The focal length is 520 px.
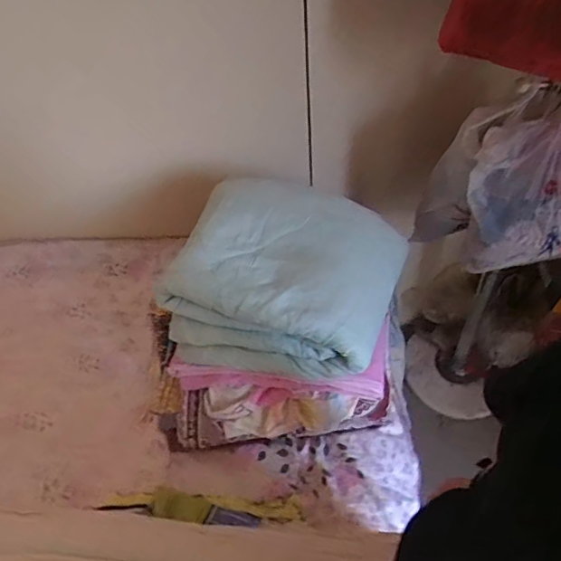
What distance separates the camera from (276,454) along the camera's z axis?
3.440ft

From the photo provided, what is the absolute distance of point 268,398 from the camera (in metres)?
0.99

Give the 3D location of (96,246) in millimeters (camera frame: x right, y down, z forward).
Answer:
(-486, -90, 1383)

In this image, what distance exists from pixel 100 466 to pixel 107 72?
829 millimetres

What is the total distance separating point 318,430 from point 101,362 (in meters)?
0.54

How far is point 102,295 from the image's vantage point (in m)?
1.31

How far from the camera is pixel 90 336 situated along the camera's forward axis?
1.24 meters

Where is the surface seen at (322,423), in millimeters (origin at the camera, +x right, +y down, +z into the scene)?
(79, 268, 984)

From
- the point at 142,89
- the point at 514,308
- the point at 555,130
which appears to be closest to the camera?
the point at 555,130

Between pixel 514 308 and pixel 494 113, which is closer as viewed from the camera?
pixel 494 113

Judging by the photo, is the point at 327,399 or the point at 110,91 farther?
the point at 110,91

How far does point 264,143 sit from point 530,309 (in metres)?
0.84

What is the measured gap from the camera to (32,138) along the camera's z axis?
124.6cm

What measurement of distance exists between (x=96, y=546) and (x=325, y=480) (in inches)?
16.45

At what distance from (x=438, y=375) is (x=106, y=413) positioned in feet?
2.95

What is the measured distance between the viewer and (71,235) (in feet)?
4.65

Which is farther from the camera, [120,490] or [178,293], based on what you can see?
[120,490]

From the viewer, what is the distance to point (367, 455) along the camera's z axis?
1005mm

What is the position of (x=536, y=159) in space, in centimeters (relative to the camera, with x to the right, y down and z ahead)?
(43.2, -20.4, 88.4)

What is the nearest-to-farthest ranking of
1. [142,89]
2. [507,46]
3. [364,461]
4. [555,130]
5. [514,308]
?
[507,46]
[555,130]
[364,461]
[142,89]
[514,308]

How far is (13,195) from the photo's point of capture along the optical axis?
1.33 metres

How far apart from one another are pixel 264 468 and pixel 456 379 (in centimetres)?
70.2

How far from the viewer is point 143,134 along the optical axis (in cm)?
123.3
